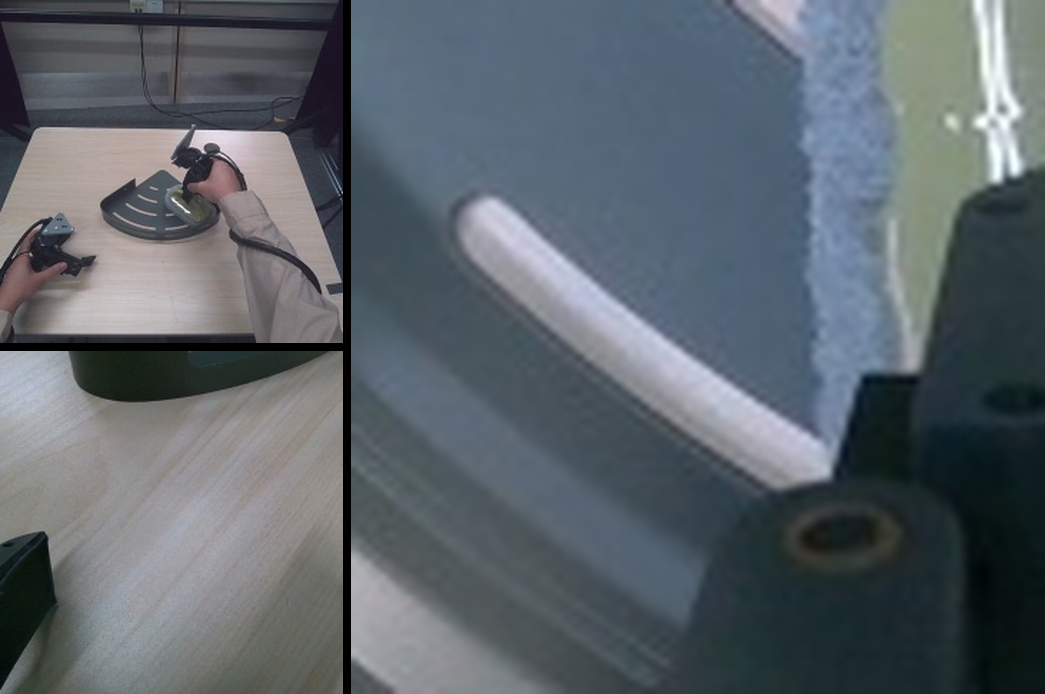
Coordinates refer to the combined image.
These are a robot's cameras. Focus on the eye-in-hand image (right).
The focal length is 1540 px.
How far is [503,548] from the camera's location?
0.18 metres

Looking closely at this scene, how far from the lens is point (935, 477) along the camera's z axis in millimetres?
76

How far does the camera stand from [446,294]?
0.18m

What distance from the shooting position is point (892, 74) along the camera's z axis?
12.9 centimetres

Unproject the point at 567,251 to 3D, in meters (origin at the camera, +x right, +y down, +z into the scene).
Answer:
(-0.013, -0.010, 0.172)

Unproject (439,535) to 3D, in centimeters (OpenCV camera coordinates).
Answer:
(-2.6, 2.0, 18.3)

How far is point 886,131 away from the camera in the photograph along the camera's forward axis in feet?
0.44

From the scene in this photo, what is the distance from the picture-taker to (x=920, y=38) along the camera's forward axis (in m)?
0.12

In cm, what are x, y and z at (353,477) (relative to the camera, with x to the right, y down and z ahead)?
(-3.5, 1.4, 18.3)

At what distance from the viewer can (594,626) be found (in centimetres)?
18.0

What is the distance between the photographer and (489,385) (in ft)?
0.58

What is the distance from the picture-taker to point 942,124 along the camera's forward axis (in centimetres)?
12.4
